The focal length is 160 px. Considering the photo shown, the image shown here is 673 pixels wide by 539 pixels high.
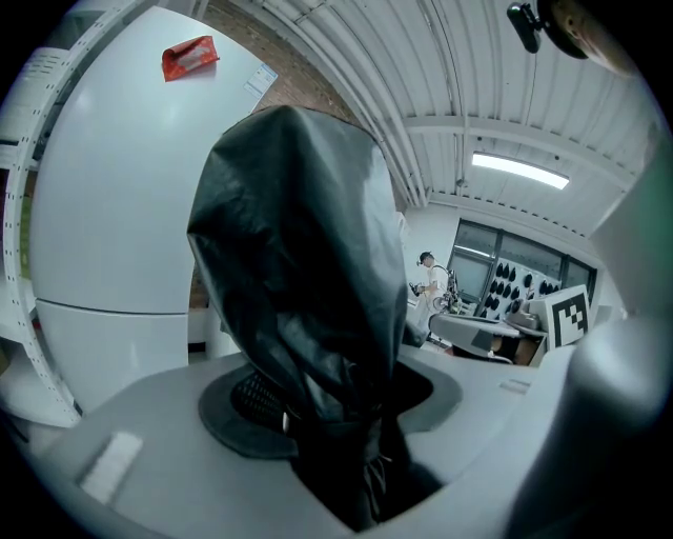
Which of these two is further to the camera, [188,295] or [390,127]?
[390,127]

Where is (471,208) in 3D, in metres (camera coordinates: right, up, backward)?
(2.760, 1.166, -2.450)

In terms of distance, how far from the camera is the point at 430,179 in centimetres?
255.0

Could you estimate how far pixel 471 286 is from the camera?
265.0cm

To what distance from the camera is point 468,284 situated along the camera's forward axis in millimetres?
2693

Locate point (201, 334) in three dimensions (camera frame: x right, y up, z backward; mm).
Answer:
(-970, -494, -927)

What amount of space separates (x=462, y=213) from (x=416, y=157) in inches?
62.44

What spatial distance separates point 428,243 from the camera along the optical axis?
294.6cm

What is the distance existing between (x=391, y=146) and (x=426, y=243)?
2047mm

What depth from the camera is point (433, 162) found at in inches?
81.53

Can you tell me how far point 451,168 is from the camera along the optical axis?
6.593ft

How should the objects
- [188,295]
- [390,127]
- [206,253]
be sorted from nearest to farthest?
[206,253], [188,295], [390,127]

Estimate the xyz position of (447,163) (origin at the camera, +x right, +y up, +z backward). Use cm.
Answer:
(184.4, 167.0, -194.8)

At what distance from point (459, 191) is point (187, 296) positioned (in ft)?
12.938

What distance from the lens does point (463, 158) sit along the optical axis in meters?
1.649

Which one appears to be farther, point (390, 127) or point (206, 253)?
point (390, 127)

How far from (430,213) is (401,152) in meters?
1.743

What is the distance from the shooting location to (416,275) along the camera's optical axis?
9.761ft

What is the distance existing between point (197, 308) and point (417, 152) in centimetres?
328.8

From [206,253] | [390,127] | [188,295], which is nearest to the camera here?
[206,253]

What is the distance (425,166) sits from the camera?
2271mm

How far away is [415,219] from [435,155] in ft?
4.707
